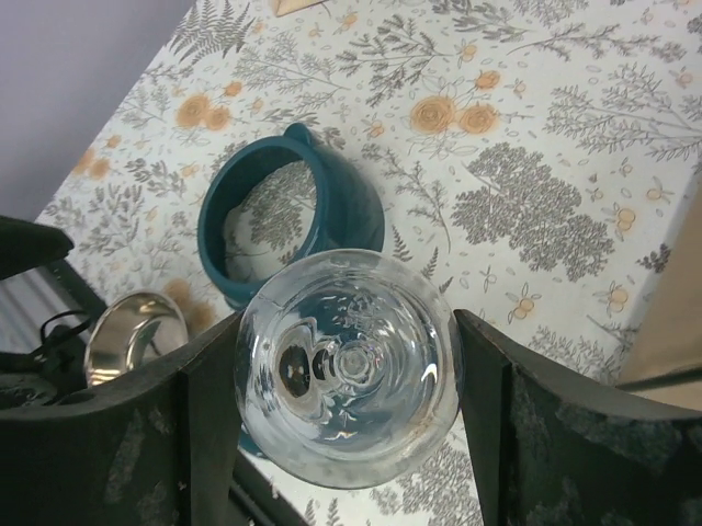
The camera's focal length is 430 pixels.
estimated 3D distance, the spot at (54, 336) to the spot at (409, 166): 41.2 centimetres
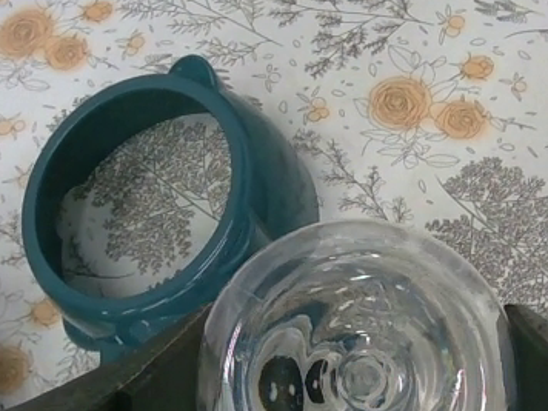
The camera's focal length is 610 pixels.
estimated 3D distance, the spot at (487, 60) to the spot at (40, 117): 30.0 centimetres
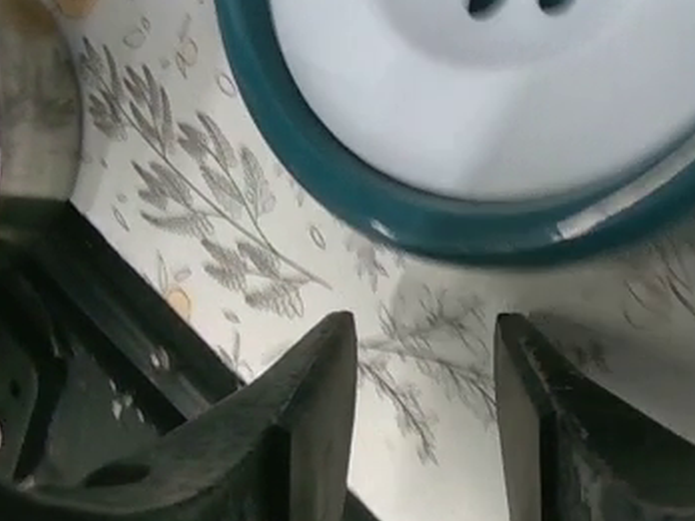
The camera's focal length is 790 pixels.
estimated 3D distance, the spot at (672, 104) to the spot at (426, 334): 7.7 centimetres
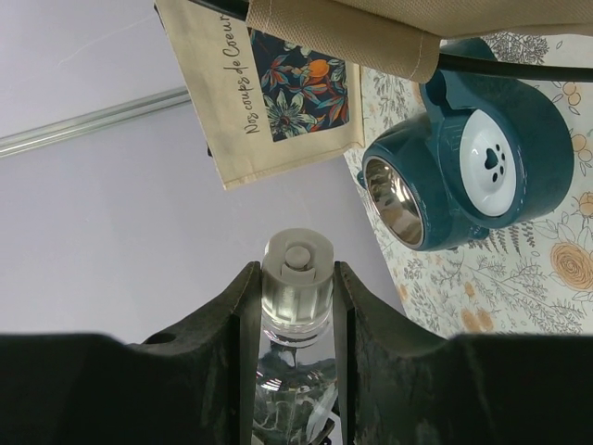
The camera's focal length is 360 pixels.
estimated 3D distance, the spot at (327, 152) to the spot at (404, 140): 27.4 centimetres
